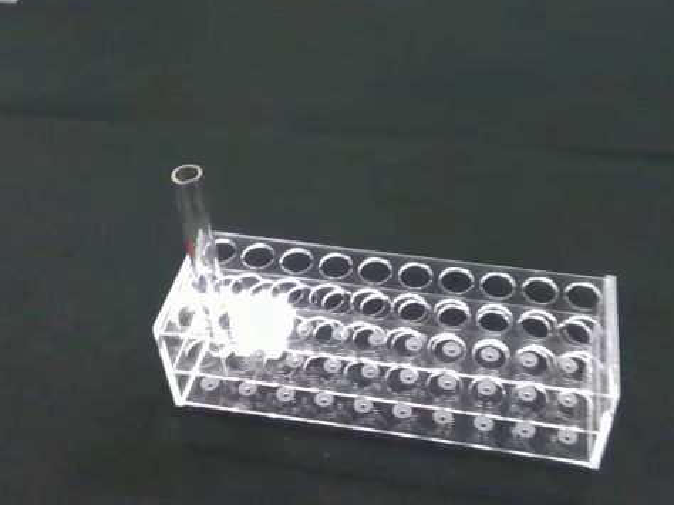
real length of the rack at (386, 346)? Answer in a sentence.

That's around 24.8 cm.

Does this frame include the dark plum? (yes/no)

No.

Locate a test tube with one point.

(192, 222)

